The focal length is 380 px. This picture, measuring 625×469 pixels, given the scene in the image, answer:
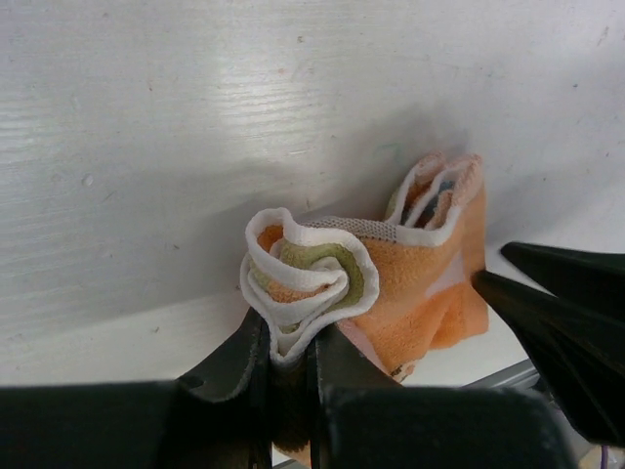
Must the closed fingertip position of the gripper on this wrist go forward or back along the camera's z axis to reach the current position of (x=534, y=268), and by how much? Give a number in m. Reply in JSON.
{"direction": "forward", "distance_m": 0.028}

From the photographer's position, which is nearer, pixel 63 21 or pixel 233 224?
pixel 63 21

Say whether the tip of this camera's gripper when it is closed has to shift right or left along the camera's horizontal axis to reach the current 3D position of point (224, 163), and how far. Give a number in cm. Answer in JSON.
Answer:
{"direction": "left", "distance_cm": 2.2}

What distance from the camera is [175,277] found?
14.0 centimetres

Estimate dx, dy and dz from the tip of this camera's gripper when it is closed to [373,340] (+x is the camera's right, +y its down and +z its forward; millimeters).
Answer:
(32, 20, 15)

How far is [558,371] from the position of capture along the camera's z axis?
0.166m

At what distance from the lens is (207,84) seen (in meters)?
0.107

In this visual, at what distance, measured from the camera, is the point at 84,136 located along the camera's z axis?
10.2 centimetres

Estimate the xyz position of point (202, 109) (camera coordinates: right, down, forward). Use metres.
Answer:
(-0.034, -0.037, 0.111)

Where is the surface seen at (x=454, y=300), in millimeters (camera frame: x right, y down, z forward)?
(65, 30, 183)

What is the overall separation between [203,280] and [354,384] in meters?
0.092

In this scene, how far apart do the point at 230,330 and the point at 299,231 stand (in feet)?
0.252

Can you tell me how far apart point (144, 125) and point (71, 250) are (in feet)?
0.154

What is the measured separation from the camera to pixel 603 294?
0.152 metres

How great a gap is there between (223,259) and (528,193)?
0.529 feet

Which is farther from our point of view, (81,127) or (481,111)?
(481,111)

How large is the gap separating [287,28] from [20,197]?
0.289 ft

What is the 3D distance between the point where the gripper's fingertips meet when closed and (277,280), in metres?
0.041

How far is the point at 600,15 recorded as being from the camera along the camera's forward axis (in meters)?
0.151

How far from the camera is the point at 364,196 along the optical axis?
0.155 metres

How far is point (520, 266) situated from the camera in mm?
183

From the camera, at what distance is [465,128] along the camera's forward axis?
15.6 cm

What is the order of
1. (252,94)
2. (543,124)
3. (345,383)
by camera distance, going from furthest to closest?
(543,124)
(252,94)
(345,383)

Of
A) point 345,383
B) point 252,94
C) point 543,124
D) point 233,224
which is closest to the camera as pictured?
point 345,383

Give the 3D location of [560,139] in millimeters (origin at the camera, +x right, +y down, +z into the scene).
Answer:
(119, -48, 185)

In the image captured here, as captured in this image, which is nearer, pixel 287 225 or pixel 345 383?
pixel 345 383

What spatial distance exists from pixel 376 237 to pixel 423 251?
1.9 centimetres
